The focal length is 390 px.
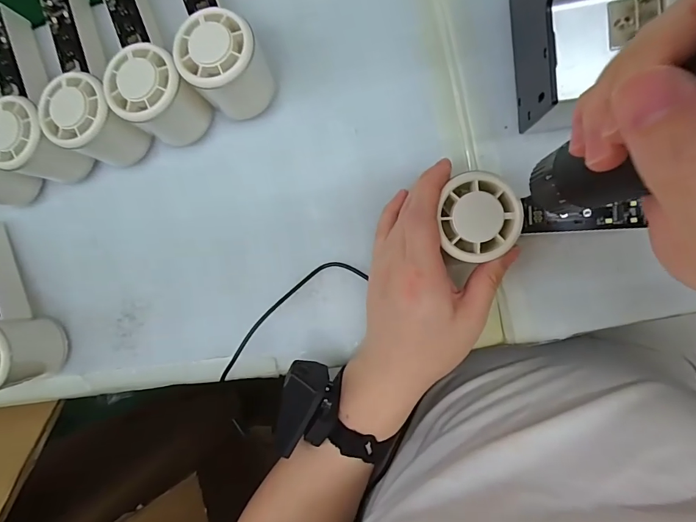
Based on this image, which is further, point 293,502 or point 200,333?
point 200,333

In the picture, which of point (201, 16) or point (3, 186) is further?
point (3, 186)

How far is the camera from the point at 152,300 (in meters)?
0.355

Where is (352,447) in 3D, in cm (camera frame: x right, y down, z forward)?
(0.3, 13.3, 28.0)

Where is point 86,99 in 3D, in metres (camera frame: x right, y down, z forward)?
(-0.189, -0.118, 0.288)

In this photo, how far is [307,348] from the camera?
33.1 cm

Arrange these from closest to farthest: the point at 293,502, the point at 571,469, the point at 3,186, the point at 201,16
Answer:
the point at 571,469
the point at 201,16
the point at 293,502
the point at 3,186

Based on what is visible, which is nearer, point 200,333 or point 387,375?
point 387,375

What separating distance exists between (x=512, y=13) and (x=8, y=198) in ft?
1.469

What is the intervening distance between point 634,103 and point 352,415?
0.245 meters

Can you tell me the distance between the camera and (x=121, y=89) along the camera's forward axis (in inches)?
11.08

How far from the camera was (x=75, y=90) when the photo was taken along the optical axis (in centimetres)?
29.0

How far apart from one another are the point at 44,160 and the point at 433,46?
322mm

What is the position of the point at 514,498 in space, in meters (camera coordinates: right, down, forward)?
(0.093, 0.132, 0.218)

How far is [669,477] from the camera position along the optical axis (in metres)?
0.207

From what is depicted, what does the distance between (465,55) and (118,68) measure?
0.253 meters

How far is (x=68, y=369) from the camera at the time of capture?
374 millimetres

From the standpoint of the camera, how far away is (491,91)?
28.8 centimetres

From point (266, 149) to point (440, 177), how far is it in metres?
0.153

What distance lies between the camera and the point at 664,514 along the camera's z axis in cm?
19.1

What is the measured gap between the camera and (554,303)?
304 millimetres

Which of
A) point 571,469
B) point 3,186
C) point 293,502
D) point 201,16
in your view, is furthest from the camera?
point 3,186

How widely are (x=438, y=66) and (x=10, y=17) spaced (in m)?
0.362
